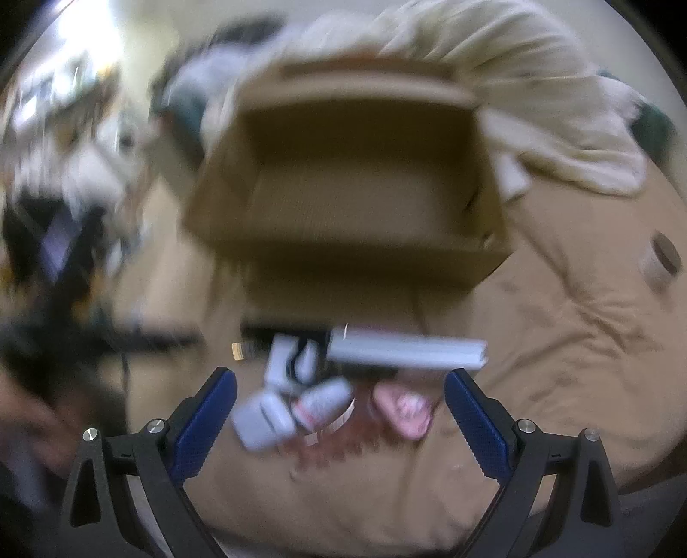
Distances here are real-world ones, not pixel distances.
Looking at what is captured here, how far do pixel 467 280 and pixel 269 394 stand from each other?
198 mm

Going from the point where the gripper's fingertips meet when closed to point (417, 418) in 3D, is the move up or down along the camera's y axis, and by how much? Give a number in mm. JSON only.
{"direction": "down", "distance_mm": 53}

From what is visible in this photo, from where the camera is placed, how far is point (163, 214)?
130.8 centimetres

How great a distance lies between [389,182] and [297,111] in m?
0.141

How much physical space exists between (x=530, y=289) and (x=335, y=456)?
9.77 inches

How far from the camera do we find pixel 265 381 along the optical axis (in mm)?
209

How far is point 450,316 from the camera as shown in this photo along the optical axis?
23.1cm

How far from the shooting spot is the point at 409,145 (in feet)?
0.927

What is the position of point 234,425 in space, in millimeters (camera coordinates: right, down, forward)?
(-89, 106, 189)

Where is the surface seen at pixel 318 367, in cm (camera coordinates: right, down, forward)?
(-1.9, 5.9, 21.8)

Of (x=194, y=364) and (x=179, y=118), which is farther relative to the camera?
(x=179, y=118)

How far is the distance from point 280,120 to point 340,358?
27.9 cm

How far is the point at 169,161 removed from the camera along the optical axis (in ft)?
2.401

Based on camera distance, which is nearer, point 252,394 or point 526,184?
point 252,394

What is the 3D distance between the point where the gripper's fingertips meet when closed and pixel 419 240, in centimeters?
9.4

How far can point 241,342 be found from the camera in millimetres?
252

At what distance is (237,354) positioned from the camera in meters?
0.246

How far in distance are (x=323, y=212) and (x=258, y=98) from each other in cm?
16.3

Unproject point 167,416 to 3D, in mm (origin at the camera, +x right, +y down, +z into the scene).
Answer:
(-189, 129, 220)

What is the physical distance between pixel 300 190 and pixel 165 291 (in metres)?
0.229

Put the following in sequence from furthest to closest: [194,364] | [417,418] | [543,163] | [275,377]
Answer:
[543,163] > [194,364] > [275,377] > [417,418]

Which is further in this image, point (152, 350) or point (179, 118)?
point (179, 118)

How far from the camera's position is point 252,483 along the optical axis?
18.0 centimetres

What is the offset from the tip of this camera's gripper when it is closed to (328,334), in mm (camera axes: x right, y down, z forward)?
(-13, -3, 112)

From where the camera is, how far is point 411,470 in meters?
0.169

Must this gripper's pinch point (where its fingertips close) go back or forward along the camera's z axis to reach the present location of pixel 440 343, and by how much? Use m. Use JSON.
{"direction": "forward", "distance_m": 0.052}

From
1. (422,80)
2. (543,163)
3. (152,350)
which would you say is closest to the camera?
(152,350)
